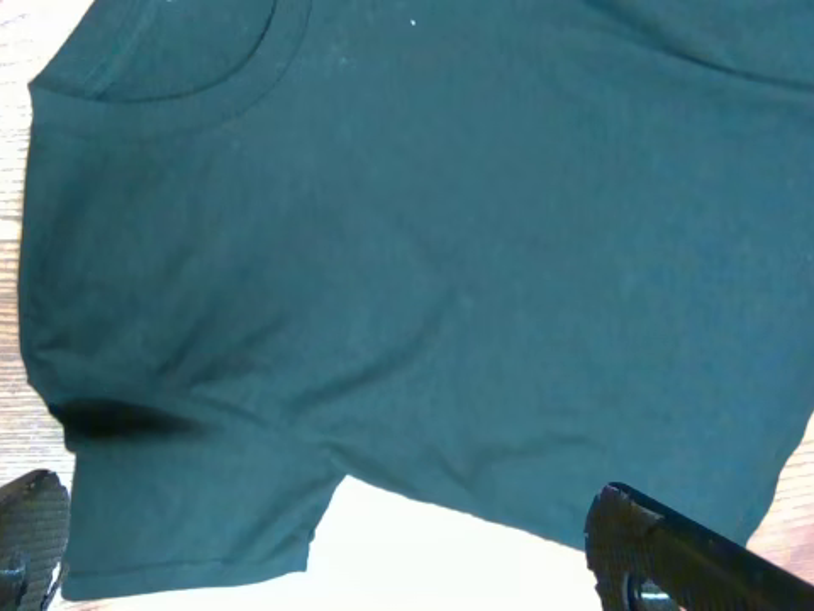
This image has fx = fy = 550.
fingertips to the black fabric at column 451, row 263 along approach axis = 0.261 meters
L/R of the black fabric w.r.t. gripper = right
